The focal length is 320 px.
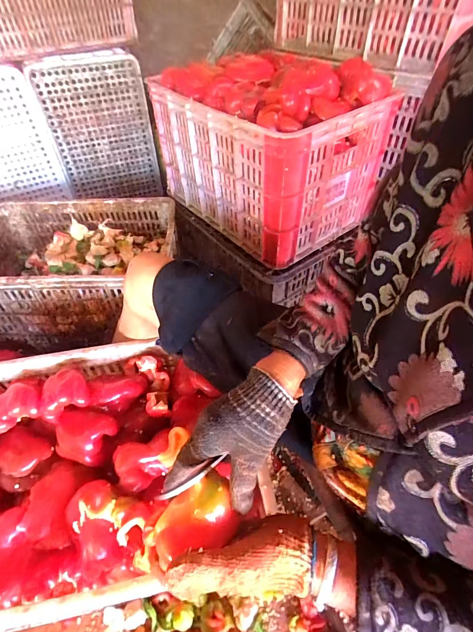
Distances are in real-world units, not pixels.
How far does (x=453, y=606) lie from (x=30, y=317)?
0.903 m

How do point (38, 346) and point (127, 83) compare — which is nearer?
point (38, 346)

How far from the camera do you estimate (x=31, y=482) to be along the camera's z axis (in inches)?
18.66

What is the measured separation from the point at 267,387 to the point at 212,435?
0.069 metres

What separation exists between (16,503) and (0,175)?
1024mm

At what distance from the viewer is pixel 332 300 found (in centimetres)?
36.3

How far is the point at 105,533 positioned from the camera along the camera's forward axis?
1.343ft

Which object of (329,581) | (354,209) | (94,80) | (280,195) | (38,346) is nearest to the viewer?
(329,581)

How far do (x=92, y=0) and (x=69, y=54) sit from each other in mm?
168

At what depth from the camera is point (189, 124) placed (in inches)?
27.50

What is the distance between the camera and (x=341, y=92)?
1.952 ft

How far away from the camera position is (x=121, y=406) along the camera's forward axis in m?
0.540

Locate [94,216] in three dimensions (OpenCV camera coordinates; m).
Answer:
(-0.422, -0.295, 0.962)

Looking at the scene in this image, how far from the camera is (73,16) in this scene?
883mm

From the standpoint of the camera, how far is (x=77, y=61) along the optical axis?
3.167 feet

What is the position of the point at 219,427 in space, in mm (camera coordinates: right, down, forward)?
(-16, 105, 307)

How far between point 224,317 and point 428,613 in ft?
1.157

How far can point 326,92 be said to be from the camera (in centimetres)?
57.8

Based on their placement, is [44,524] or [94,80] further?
[94,80]

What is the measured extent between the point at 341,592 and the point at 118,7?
135.1cm

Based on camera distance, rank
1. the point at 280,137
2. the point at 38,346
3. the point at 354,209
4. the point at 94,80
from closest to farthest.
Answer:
the point at 280,137
the point at 354,209
the point at 38,346
the point at 94,80

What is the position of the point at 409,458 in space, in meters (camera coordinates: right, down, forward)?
(0.146, 0.121, 0.275)

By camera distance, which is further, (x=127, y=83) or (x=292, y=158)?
(x=127, y=83)
